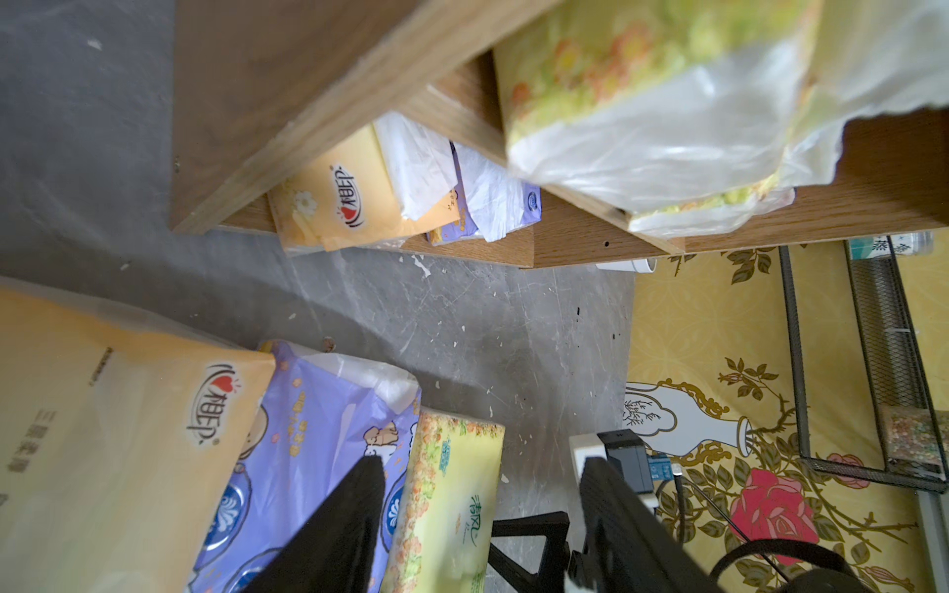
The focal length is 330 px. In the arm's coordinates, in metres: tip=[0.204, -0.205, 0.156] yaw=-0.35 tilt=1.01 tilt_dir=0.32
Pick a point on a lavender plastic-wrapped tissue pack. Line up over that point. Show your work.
Lavender plastic-wrapped tissue pack: pixel (337, 412)
Spot straight below the gripper: (315, 415)
Error right in the image ≈ 0.013 m
Error up in the image ≈ -0.003 m
Image right, in the arm's axes = (cos(yaw), sin(yaw)) = (cos(-0.35), sin(-0.35)) = (0.939, -0.343)
Image up, in the arm's axes = (-sin(yaw), cos(yaw)) = (0.343, 0.939)
Move = error right × image right + error up × image up = 0.013 × (0.939, -0.343) + (-0.003) × (0.343, 0.939) = (0.011, -0.007) m
Goal = tip + move = (0.204, -0.205) + (0.011, -0.007) = (0.215, -0.212) m
Distance to move = √(0.011² + (-0.007)²) = 0.013 m
Lined up before the move (within 0.02 m)? 0.013 < 0.02, so yes
